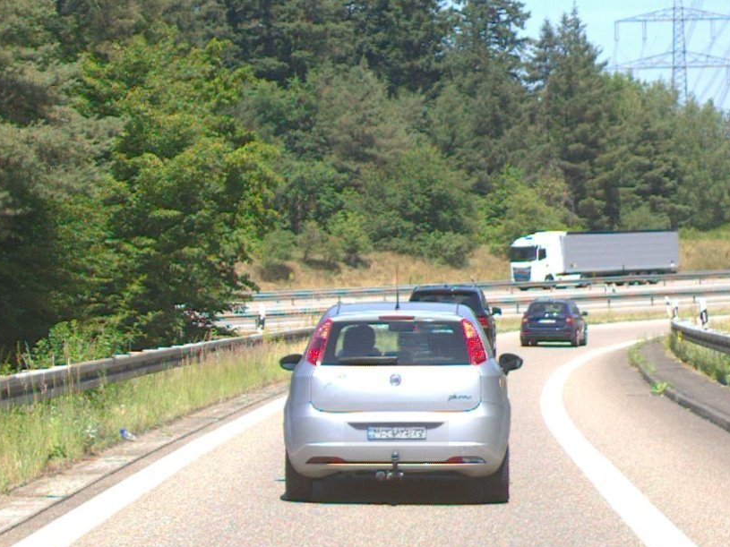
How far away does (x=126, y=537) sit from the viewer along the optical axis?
745 inches

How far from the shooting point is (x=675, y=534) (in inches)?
771

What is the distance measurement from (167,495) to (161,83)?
1605 inches

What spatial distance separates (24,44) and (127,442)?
24838mm

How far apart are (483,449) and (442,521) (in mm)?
817

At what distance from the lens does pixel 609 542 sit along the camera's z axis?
750 inches

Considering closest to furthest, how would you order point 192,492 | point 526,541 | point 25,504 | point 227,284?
point 526,541, point 25,504, point 192,492, point 227,284

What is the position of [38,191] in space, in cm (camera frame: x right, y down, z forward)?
(-516, -130, 4848)

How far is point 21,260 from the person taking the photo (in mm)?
52747

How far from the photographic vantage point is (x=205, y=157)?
203ft

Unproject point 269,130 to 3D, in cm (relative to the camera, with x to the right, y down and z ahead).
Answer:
(-222, -329, 7117)

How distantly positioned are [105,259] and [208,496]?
32.8 meters

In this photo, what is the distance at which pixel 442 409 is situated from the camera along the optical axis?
21.1m

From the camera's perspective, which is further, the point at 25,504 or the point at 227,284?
the point at 227,284

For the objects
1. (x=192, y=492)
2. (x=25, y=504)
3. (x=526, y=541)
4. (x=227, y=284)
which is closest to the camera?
(x=526, y=541)

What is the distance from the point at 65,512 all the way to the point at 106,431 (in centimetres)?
717

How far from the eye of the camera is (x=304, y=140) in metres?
71.9

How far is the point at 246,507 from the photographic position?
71.3ft

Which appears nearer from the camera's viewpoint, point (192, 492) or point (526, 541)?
point (526, 541)

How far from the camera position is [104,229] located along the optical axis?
54976mm

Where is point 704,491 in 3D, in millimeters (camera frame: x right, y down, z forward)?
(2646, 1686, 23887)

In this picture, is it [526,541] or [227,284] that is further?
[227,284]

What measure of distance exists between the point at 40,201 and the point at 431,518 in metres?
30.4
